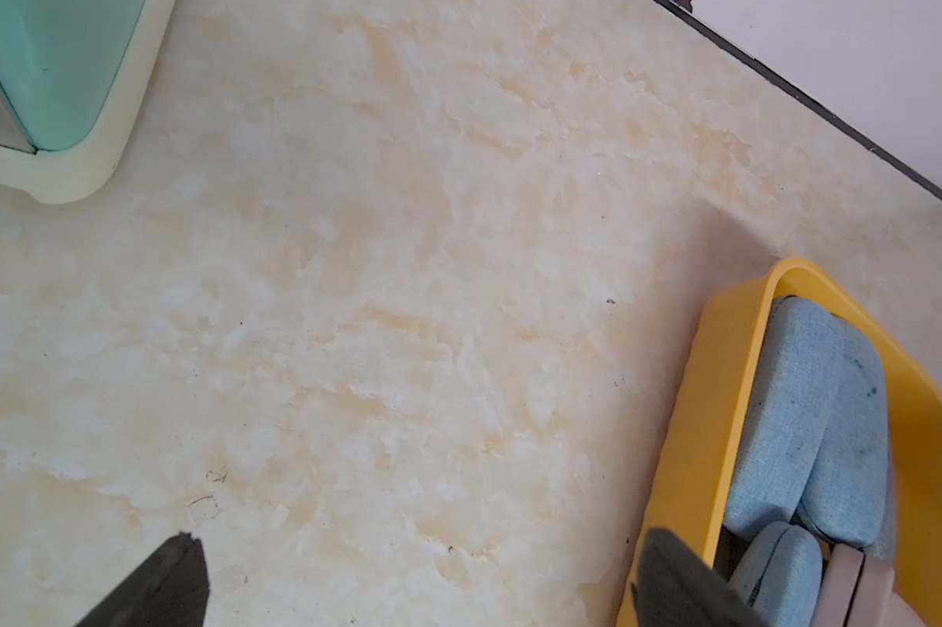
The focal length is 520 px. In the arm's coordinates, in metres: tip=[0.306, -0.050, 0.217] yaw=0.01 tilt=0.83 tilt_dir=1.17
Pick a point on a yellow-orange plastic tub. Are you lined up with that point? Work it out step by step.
Yellow-orange plastic tub: pixel (695, 466)
Going straight down, the gripper lands at: (257, 480)
Gap right in the image: about 0.265 m
Gap up in the image: about 0.001 m
Image right, in the arm's axes = (cos(yaw), sin(yaw)) = (cos(0.01), sin(0.01)) = (1.000, 0.010)
Image up, in the arm's axes = (-sin(yaw), cos(yaw)) = (-0.010, 1.000)
Move = gap right * image right + gap up * image up = 0.265 * (1.000, 0.010) + 0.001 * (-0.010, 1.000) = (0.265, 0.004) m
Target = tip + move = (0.306, -0.050) + (0.265, 0.004) = (0.571, -0.046) m
Distance to move = sqrt(0.265^2 + 0.004^2) = 0.265 m
Lined up (within 0.02 m)? 0.265 >= 0.02, so no
